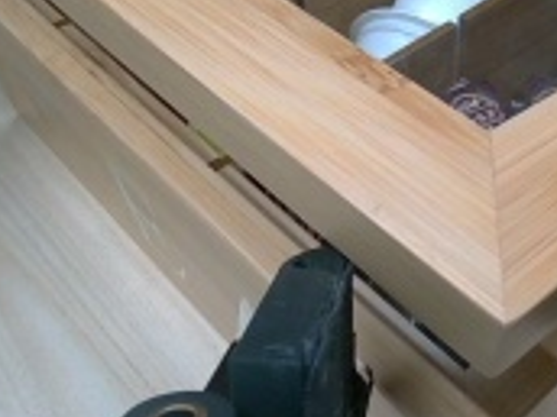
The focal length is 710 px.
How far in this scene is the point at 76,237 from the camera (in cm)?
24.7

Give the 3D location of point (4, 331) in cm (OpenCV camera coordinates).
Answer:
(-7.9, 3.7, 22.6)

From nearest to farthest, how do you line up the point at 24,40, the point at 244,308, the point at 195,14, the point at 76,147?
the point at 195,14 → the point at 244,308 → the point at 24,40 → the point at 76,147

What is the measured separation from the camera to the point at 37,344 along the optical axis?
22.1 centimetres

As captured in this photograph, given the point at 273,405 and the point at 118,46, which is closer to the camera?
the point at 273,405

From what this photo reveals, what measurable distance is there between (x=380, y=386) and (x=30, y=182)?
0.650ft

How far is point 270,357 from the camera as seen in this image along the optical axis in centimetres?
6.9

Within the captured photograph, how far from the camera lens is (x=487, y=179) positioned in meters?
0.086

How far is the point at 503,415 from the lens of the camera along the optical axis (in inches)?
3.48

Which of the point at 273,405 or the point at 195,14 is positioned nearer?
the point at 273,405

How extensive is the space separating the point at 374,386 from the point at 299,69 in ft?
0.152

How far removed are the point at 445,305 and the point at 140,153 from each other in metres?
0.090

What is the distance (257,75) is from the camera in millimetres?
103

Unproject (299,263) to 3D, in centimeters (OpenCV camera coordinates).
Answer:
(0.3, 0.7, 9.3)

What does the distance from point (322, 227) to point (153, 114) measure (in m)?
0.075

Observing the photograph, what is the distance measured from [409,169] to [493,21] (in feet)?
0.349

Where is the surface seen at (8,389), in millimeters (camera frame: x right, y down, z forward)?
(-73, 51, 212)

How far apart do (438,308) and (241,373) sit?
0.026m

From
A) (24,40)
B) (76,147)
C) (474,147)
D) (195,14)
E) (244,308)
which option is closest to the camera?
(474,147)

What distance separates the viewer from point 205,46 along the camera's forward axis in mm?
109

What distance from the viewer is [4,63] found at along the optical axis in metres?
0.242

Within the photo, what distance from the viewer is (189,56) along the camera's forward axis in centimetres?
10.8
